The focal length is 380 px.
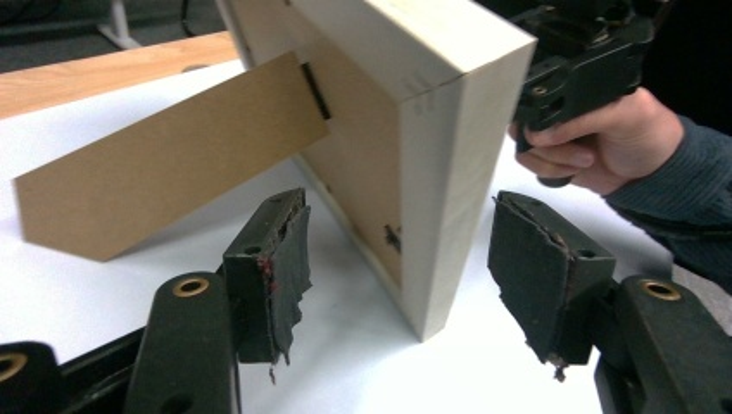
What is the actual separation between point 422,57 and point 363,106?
53 mm

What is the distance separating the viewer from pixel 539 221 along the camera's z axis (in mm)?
82

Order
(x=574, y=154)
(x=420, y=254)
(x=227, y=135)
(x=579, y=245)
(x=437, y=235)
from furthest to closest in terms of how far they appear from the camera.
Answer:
(x=574, y=154), (x=227, y=135), (x=420, y=254), (x=437, y=235), (x=579, y=245)

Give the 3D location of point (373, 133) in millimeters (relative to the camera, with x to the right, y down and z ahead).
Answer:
(3, -28, 140)

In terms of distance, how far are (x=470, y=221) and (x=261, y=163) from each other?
0.360 ft

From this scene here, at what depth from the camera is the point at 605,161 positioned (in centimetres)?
23.5

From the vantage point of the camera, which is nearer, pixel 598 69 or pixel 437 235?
pixel 437 235

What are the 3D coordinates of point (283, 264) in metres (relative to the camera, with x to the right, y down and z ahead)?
(-0.018, 0.012, 0.082)

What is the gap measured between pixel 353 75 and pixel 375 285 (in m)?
0.17

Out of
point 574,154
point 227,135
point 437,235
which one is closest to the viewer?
point 437,235

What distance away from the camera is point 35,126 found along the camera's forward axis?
0.29 m

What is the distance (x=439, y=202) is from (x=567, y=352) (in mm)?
54

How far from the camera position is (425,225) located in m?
0.14

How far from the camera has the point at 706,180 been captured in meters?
0.23

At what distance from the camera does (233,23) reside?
0.27m

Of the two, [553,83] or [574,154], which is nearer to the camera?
[553,83]

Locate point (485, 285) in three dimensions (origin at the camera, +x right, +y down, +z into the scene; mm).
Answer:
(91, 59, 283)

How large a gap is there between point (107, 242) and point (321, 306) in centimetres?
13.1

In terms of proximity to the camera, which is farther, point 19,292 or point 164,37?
point 164,37

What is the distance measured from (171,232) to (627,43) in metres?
0.28

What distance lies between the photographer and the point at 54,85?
352 mm

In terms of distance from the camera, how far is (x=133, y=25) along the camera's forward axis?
1.60 metres

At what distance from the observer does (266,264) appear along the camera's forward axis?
0.07 m
